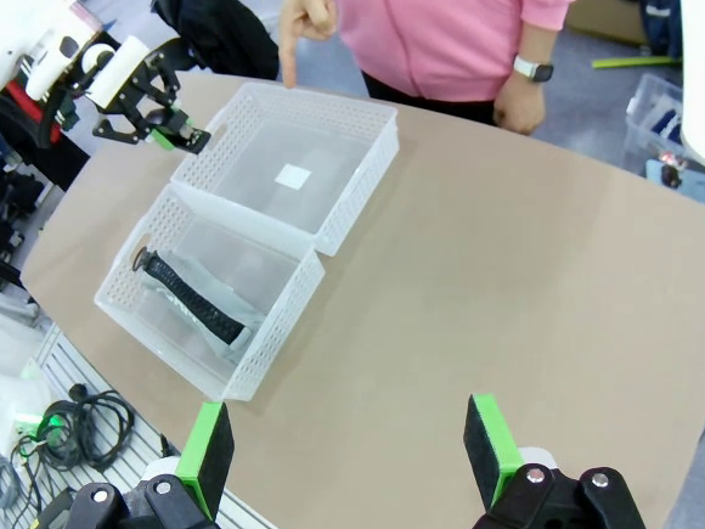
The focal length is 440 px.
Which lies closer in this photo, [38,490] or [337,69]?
[38,490]

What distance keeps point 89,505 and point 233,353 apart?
490mm

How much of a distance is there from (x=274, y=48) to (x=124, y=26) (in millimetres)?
2450

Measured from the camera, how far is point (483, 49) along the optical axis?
2.066 feet

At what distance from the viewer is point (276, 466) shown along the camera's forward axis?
476 mm

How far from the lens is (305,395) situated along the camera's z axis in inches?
19.90

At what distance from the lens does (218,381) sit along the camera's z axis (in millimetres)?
530

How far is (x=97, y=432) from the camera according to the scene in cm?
72.3

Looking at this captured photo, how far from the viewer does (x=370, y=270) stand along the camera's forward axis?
55.4cm

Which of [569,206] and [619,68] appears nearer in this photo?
[569,206]

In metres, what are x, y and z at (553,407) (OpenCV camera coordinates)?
(0.216, 0.151, 0.421)

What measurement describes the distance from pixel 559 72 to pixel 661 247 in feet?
5.512

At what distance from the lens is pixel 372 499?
1.417ft

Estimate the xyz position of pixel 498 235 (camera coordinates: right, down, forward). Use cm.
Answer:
(18.0, -3.7, 52.5)

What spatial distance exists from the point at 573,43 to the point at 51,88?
2238 mm

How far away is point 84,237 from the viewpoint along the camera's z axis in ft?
2.492

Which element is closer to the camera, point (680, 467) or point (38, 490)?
point (680, 467)
